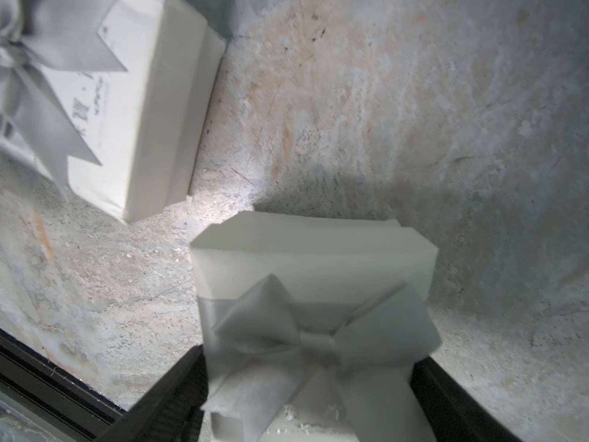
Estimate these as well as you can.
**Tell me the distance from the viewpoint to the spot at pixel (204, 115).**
About 11.4 centimetres from the camera.

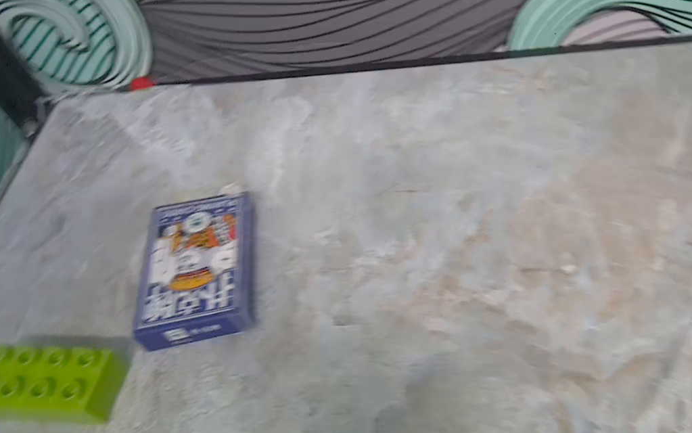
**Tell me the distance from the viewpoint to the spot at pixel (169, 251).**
About 30.8 centimetres from the camera.

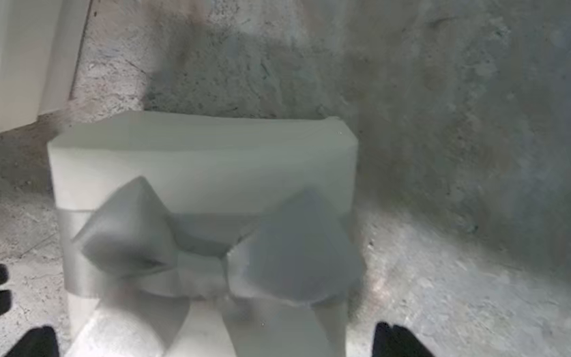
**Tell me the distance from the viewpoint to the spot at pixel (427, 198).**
About 14.5 centimetres from the camera.

